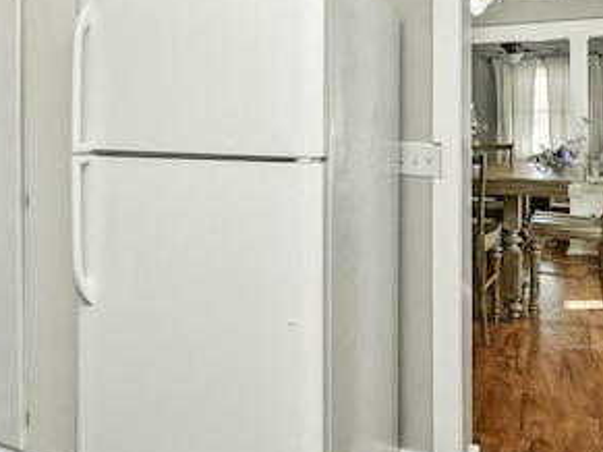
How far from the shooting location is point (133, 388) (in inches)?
76.8

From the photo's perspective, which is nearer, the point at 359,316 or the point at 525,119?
the point at 359,316

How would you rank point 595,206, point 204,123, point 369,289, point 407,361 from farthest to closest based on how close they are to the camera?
1. point 595,206
2. point 407,361
3. point 369,289
4. point 204,123

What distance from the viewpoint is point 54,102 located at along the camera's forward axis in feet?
7.84

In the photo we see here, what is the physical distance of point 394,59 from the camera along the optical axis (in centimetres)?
238

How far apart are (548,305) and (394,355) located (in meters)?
3.01

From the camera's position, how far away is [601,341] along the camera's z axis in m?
4.31

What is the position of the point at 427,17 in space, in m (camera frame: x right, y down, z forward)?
(0.42, -0.70, 2.42)

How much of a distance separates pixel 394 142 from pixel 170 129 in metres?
0.85

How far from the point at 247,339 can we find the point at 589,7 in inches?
236

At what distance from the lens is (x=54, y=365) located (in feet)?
8.10

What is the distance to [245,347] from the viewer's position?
1799 mm

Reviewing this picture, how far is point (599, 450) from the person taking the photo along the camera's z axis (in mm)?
2893

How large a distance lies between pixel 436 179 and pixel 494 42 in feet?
16.3

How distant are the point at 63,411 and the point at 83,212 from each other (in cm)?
87

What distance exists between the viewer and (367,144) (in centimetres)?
207

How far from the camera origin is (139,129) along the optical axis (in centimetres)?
187

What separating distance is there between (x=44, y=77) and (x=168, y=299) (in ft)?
3.39

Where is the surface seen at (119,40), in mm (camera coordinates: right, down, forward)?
(-499, -506, 1882)

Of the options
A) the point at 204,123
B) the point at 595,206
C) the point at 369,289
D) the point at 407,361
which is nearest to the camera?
the point at 204,123

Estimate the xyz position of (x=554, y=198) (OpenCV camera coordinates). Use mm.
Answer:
(1525, -177, 4485)

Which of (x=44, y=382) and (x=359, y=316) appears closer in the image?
(x=359, y=316)

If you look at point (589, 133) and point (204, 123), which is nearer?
point (204, 123)
